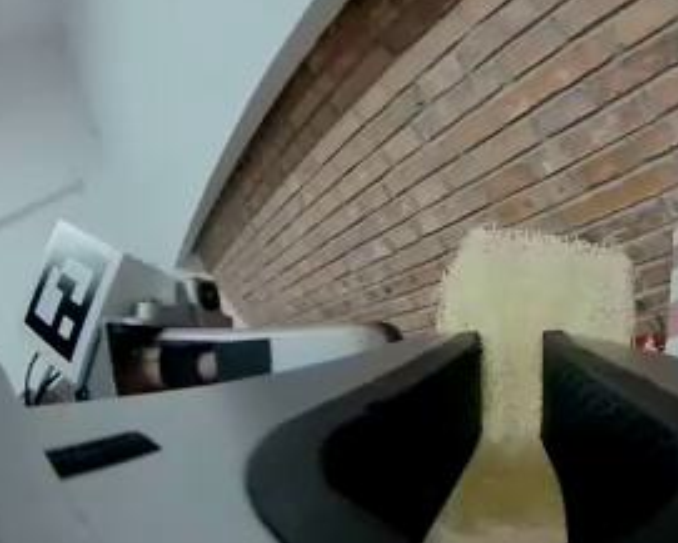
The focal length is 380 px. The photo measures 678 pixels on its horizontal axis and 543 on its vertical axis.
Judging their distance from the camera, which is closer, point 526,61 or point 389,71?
point 526,61

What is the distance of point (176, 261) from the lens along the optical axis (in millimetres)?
2386

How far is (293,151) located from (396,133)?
16.64 inches

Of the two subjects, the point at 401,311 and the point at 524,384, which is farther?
the point at 401,311

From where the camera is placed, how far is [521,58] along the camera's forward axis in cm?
50.6

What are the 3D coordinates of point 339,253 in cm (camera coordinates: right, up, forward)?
(-0.1, 5.4, 127.0)

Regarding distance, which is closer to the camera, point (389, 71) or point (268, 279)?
point (389, 71)

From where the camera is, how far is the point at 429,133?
745 mm

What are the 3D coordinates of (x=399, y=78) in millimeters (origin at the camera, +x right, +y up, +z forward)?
(102, 390, 721)

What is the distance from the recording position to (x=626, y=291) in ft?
0.384

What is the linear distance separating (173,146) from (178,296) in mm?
1433

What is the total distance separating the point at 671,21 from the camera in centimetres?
30.0

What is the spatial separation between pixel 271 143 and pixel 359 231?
40.2cm

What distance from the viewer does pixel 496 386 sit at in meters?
0.117

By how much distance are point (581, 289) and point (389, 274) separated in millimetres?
1020

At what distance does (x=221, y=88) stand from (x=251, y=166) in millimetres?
406

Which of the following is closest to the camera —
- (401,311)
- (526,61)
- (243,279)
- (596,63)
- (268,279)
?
(596,63)

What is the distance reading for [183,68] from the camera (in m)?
1.116

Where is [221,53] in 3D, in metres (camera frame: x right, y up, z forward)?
(-0.335, 0.517, 0.917)

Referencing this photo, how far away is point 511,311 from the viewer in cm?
12.3

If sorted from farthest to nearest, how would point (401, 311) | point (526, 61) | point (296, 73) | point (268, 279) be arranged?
point (268, 279)
point (401, 311)
point (296, 73)
point (526, 61)

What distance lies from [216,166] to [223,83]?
32.7 cm

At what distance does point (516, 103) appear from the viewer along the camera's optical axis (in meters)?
0.561
